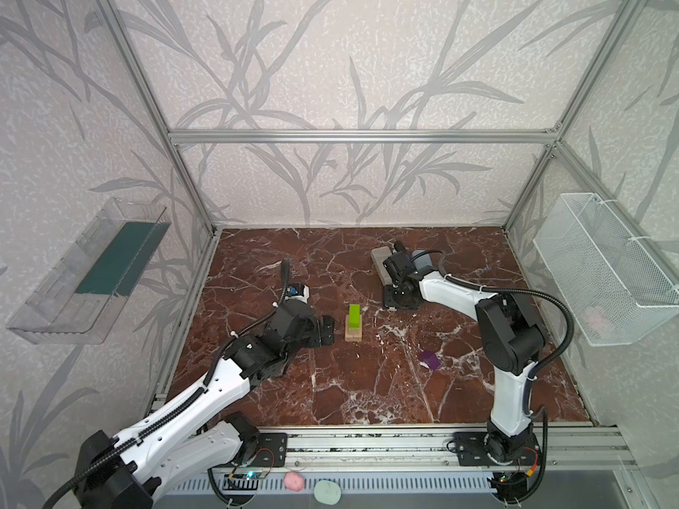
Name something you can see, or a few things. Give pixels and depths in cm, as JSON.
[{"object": "purple block", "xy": [429, 356], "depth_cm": 88.9}]
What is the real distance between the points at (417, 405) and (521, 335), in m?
0.403
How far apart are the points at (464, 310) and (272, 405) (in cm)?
55.8
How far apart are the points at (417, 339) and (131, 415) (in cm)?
80.8
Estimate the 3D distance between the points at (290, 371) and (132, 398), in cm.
41.9
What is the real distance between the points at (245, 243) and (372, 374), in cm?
67.4
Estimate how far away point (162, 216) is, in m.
0.759
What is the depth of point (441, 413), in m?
0.809
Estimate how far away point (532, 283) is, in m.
1.134
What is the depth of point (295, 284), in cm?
69.9
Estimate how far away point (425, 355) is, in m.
0.906
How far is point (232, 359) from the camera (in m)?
0.526
